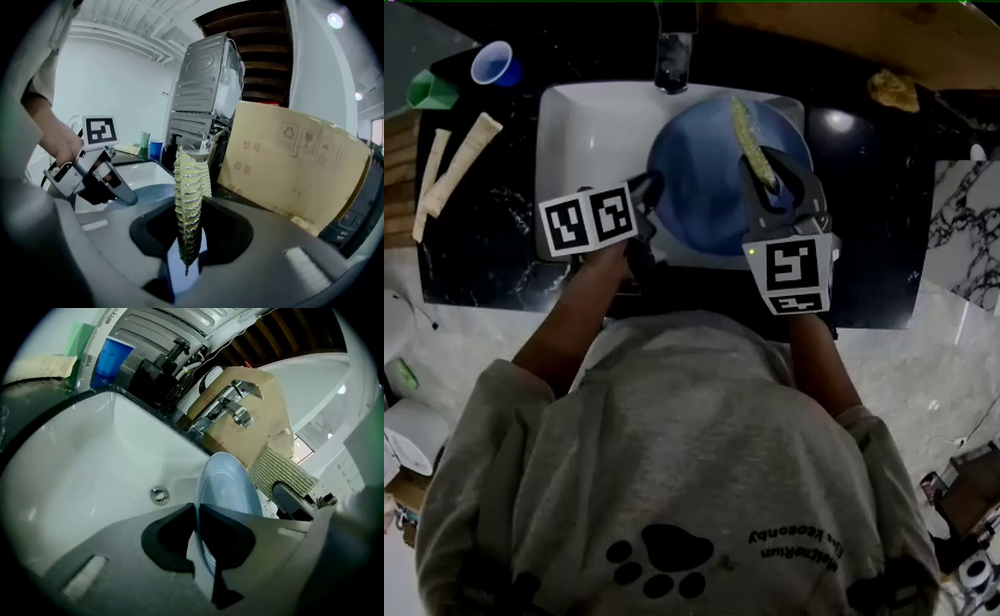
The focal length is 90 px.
**How far is the metal drain at (159, 495) from where the picture was taken?
[a] 9.5 inches [b] 5.7 inches**
a

**What's the depth of the surface at (204, 442) in this frame?
[a] 10.0 inches [b] 3.9 inches [c] 6.3 inches**
a

**Straight-line distance, the surface at (204, 442) to the metal drain at (159, 495)?
[a] 7.8 inches [b] 1.9 inches [c] 15.9 inches [d] 3.9 inches**
a

**Identify the one closer to the camera: the surface at (272, 491) or the surface at (131, 493).
[a] the surface at (131, 493) [b] the surface at (272, 491)**
b

